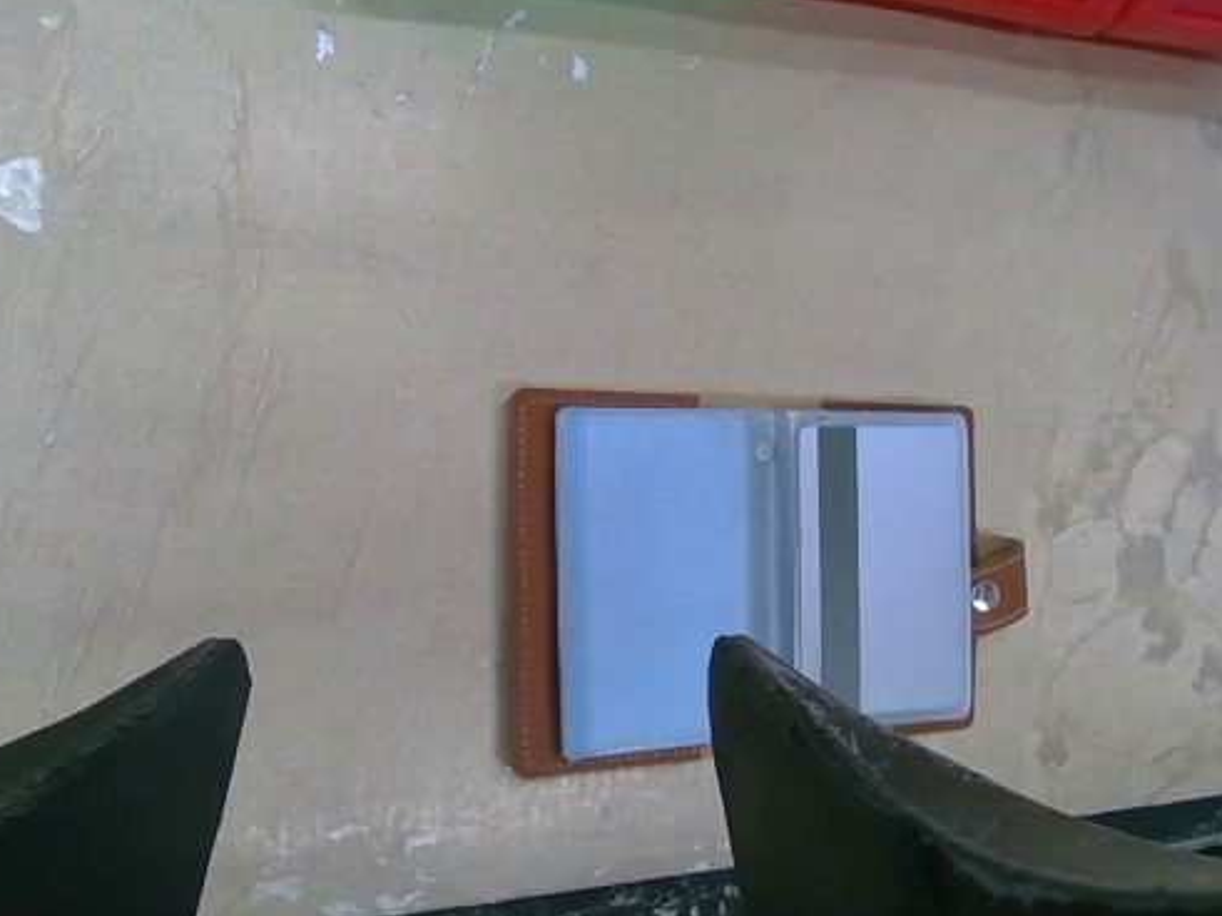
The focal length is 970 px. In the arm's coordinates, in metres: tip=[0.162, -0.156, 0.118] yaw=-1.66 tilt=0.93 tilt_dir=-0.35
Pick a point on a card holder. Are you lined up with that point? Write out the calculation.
Card holder: at (533, 406)
Where the gripper would land, going straight down: (350, 615)
Gap right in the picture ≈ 0.046 m
Gap up in the picture ≈ 0.055 m
Picture right, in the arm's axes = (cos(yaw), sin(yaw)) = (cos(-1.66), sin(-1.66)) = (-0.089, -0.996)
Picture up, in the arm's axes = (-sin(yaw), cos(yaw)) = (0.996, -0.089)
Move = gap right · picture right + gap up · picture up = 0.046 · (-0.089, -0.996) + 0.055 · (0.996, -0.089) = (0.051, -0.051) m
New position = tip + move = (0.162, -0.156) + (0.051, -0.051) = (0.213, -0.207) m
Distance to move = √(0.051² + (-0.051)²) = 0.072 m
Lined up (within 0.02 m)? 0.072 ≥ 0.02, so no
